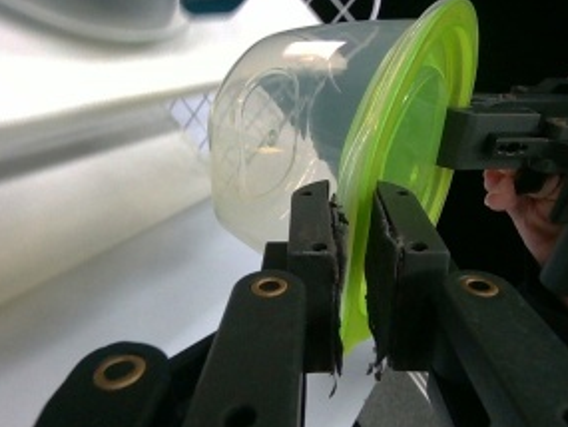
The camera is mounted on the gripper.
Give me the depth of the spot at pixel (244, 258). Answer in meters. 0.423
Give me the depth of the spot at pixel (565, 210). Answer in meters. 0.184
Give me the depth of the spot at pixel (513, 34). Answer in meters. 0.981
Give me the depth of the spot at pixel (80, 350). Answer in meters. 0.300
Give me the depth of the spot at pixel (329, 140). Answer in meters. 0.128
Give me the depth of the spot at pixel (70, 308). Answer in meters. 0.309
